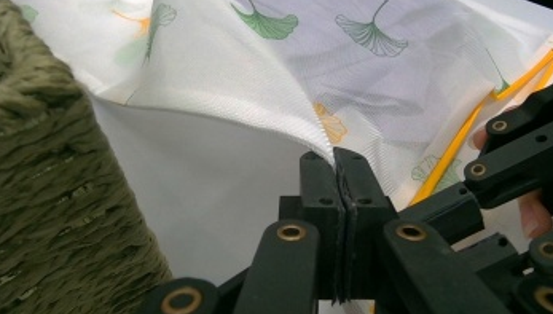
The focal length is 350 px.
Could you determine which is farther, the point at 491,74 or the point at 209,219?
the point at 491,74

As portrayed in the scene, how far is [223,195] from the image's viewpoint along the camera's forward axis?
18.5cm

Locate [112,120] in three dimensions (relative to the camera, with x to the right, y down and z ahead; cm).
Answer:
(-10.0, -2.2, 21.7)

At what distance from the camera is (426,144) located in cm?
22.5

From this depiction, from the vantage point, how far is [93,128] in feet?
0.22

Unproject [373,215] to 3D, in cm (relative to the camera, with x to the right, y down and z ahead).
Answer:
(2.2, 1.3, 7.7)

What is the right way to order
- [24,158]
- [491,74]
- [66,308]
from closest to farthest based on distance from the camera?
[24,158]
[66,308]
[491,74]

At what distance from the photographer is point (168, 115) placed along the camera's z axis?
0.22m

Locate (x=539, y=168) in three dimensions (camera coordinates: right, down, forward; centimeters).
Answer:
(9.0, 0.4, 11.3)

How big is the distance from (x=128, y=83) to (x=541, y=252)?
0.24 meters

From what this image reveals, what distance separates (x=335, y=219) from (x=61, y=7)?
0.33 meters

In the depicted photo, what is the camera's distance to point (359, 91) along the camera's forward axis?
0.836ft

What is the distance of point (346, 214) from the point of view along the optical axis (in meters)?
0.08

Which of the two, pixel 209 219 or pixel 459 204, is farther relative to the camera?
pixel 209 219

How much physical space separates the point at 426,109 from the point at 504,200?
13.5cm

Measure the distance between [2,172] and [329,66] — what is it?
244 millimetres

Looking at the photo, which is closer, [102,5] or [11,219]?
[11,219]

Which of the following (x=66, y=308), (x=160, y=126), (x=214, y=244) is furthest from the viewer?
(x=160, y=126)

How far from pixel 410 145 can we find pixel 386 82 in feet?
0.21

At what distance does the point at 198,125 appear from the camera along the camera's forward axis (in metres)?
0.22

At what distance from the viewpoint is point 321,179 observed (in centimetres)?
9.1

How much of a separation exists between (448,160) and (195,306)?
204 mm

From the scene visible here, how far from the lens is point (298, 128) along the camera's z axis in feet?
0.38
